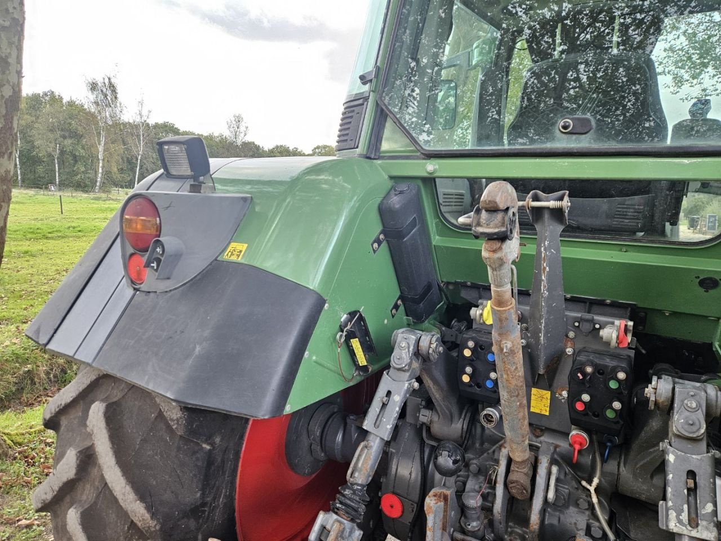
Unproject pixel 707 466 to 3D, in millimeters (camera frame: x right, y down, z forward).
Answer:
(860, 485, 1093)

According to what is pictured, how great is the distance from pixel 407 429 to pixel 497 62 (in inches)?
59.8

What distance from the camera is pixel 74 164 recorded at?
25859mm

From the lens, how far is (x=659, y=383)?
120cm

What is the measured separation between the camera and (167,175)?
1.58 m

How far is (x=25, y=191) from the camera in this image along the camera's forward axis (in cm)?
2042

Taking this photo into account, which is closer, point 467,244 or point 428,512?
point 428,512

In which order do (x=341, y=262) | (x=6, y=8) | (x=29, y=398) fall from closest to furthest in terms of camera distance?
(x=341, y=262), (x=6, y=8), (x=29, y=398)

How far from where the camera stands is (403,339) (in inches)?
53.2

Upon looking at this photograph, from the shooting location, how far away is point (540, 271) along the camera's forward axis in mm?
1210

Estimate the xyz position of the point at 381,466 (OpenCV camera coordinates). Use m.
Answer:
(0.08, 0.74, 1.67)

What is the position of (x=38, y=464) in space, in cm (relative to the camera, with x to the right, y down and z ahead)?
(-218, 131, 298)

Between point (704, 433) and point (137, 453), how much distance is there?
1.47 metres

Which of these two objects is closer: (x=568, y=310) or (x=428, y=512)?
(x=428, y=512)

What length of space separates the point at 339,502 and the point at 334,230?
773mm

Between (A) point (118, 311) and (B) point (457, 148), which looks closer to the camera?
(A) point (118, 311)

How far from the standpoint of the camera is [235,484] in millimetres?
1292

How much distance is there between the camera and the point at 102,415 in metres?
1.21

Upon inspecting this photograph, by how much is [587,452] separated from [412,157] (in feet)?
3.95

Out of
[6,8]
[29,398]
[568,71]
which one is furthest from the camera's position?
[29,398]

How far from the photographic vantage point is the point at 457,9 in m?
1.77

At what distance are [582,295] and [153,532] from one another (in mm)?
1533

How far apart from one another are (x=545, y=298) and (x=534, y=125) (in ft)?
2.13
